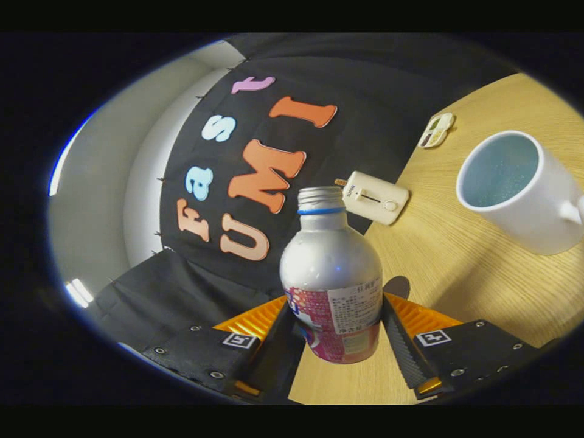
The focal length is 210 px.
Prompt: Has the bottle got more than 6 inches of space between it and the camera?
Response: No

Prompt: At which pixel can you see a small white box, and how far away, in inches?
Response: <375, 198>, 15 inches

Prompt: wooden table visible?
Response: Yes

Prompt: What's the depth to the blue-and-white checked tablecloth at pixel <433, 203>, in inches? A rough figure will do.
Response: Blue-and-white checked tablecloth not found

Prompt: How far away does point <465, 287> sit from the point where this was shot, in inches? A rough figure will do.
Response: Around 5 inches

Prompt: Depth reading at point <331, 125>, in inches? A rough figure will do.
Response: Around 23 inches

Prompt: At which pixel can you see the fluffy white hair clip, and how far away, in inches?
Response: Fluffy white hair clip not visible

